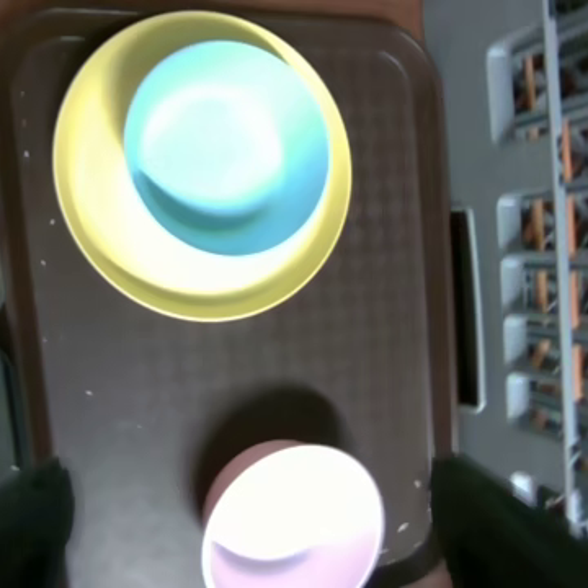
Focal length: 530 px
Operator: how far in front of the tool tip is the yellow plate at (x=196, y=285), along the approach
Robot: Approximately 235 millimetres
Operator: How far am I from the brown tray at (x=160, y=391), measured at the fingertips?
Robot: Approximately 253 millimetres
Operator: so is the yellow plate left of the tool tip or what
True or false?
Robot: True
